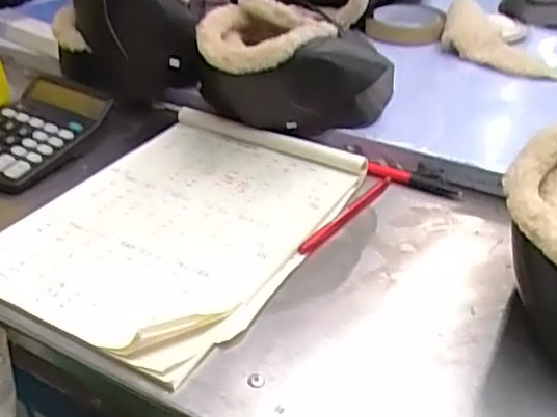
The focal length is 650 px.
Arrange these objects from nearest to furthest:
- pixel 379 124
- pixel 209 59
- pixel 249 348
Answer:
pixel 249 348 < pixel 209 59 < pixel 379 124

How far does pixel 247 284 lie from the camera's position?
48.3 cm

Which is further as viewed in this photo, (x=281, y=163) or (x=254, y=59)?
(x=281, y=163)

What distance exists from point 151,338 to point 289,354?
0.303ft

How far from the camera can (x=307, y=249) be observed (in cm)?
52.4

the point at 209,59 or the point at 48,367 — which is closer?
the point at 48,367

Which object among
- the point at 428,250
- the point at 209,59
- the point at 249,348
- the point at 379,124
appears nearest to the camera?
the point at 249,348

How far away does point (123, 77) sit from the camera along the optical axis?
692 millimetres

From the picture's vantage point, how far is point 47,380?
18.44 inches

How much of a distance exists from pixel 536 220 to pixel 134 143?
428 mm

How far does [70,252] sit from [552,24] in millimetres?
701

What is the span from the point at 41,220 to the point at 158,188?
0.109m

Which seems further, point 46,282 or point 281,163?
point 281,163

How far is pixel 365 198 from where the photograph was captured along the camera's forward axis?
0.587 meters

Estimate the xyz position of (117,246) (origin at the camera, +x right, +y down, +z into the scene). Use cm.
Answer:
(-12.9, 3.1, 52.0)

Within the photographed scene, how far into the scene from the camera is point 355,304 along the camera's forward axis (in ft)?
1.553

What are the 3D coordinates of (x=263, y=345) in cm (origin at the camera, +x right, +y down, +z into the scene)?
(-1.0, 9.4, 44.4)

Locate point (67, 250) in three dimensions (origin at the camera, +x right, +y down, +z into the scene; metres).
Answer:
(-0.172, 0.034, 0.522)

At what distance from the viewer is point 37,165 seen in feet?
1.972

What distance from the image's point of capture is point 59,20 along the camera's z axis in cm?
69.2

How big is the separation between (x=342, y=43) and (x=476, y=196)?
19.6cm

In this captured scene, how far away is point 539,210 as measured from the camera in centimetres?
40.0

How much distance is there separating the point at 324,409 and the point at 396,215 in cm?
21.6
